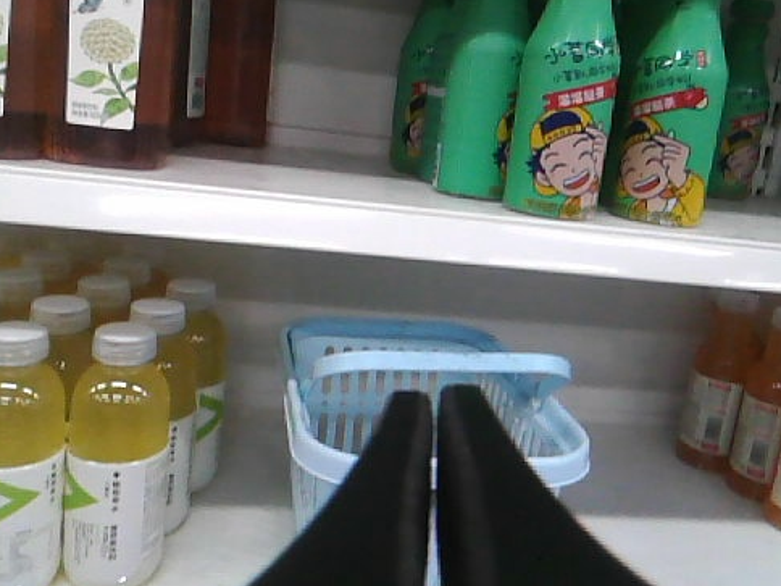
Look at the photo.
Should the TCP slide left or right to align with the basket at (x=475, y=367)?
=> right
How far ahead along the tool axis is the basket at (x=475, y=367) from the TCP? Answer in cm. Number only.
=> 34.1
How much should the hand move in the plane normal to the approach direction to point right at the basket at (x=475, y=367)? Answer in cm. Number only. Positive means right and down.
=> (3.4, 18.7)
